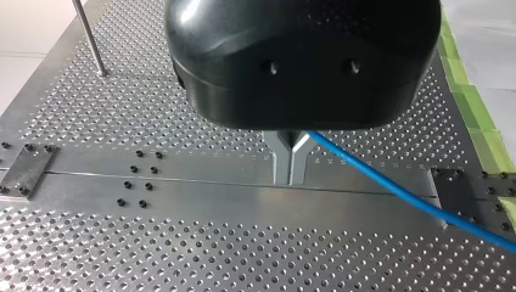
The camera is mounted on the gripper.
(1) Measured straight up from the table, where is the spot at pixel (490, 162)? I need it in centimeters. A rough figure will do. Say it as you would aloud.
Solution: Zero centimetres.
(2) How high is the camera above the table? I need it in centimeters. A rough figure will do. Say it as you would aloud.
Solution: Forty-four centimetres.
